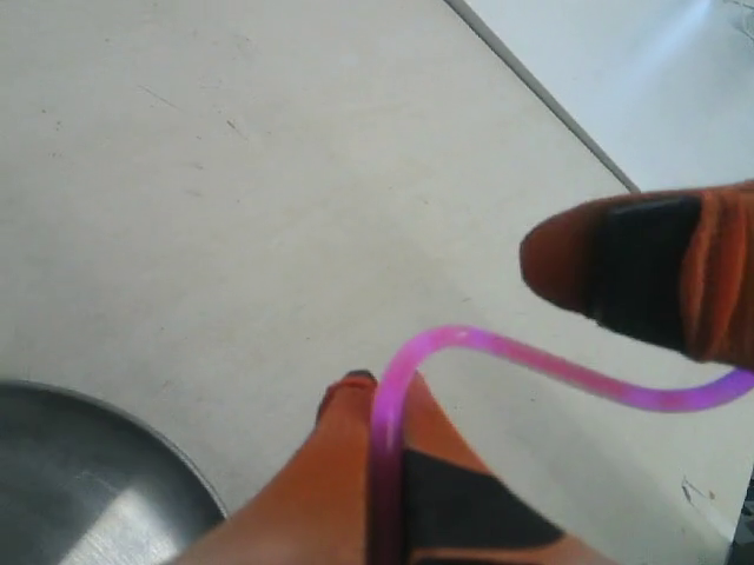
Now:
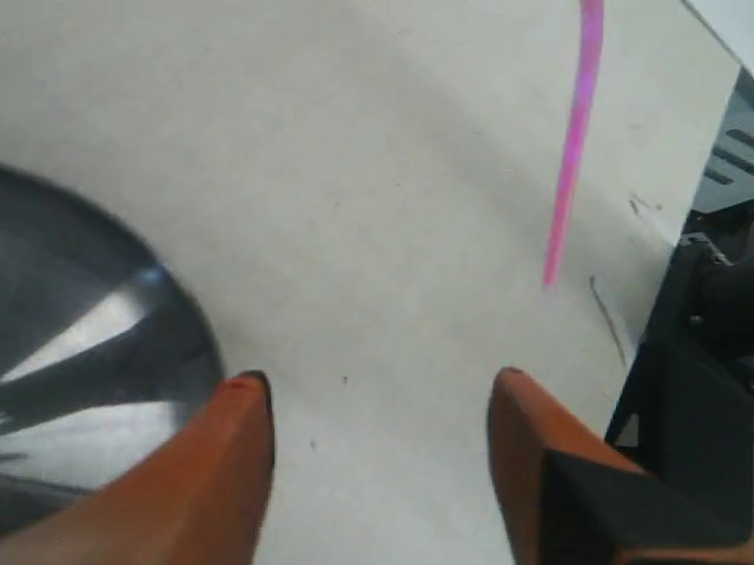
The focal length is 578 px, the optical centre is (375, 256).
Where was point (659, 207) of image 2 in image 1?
[712, 496]
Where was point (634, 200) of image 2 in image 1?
[686, 486]
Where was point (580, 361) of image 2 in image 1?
out of view
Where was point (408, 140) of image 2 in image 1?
[462, 405]
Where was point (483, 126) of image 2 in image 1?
[533, 396]
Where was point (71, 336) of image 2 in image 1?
out of view
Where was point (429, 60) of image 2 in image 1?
[483, 329]
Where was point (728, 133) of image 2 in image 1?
out of view
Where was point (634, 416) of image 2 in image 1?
out of view
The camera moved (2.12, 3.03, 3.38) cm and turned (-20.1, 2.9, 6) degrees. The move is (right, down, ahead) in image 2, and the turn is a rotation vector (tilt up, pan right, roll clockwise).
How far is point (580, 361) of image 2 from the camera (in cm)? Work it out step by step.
Same point in image 1: out of view, so can't triangulate
Estimated depth ~ 39.6 cm
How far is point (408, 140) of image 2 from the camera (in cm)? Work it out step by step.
Same point in image 1: (462, 405)
Lens distortion: small
With the camera's turn undone = (462, 405) rotated by (20.1, -2.9, -6) degrees = (434, 191)
Disparity in y = 191 - 140 = 51 px
Pixels from centre = 191 - 256 = -65 px
Depth = (focal length * move down - pixels from centre * move ahead) / disparity = (578 * 3.03 - (-65) * 3.38) / 51 = (1751.34 - (-219.7)) / 51 = 1971.04 / 51 = 38.6 cm
